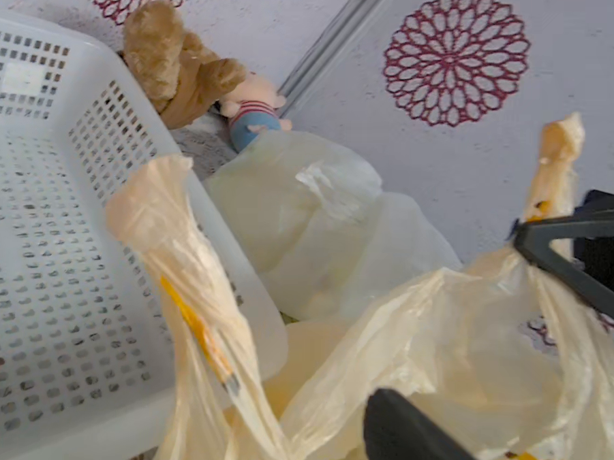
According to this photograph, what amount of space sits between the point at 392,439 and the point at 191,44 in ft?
1.921

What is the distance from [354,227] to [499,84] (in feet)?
1.526

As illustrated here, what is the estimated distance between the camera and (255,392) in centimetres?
16.3

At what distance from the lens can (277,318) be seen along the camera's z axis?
1.149ft

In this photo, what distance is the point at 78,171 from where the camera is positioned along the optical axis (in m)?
0.422

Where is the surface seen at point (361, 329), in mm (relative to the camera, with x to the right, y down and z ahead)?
(24, 47, 267)

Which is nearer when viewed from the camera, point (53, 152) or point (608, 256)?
point (608, 256)

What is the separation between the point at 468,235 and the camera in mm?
878

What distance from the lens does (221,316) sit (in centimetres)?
15.6

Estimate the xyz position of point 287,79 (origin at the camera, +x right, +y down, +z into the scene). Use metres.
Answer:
(-0.041, -0.289, 0.935)

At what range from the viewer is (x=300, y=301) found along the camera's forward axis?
481mm

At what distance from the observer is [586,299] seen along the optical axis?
33.0 cm

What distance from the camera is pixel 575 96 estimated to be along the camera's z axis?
0.792 meters

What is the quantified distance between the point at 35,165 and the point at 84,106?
8.1cm

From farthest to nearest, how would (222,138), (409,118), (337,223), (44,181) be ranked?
(409,118) > (222,138) > (337,223) > (44,181)

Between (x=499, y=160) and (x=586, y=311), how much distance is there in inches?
21.64

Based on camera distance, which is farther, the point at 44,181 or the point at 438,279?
the point at 44,181

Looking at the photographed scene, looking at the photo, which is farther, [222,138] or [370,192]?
[222,138]

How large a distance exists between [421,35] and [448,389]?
69.8 centimetres

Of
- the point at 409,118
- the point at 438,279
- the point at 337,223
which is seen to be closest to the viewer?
the point at 438,279

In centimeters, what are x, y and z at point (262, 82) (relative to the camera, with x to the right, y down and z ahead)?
(-7.1, -22.4, 73.3)

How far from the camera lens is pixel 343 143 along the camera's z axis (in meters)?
0.959

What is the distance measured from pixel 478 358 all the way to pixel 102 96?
0.367 meters
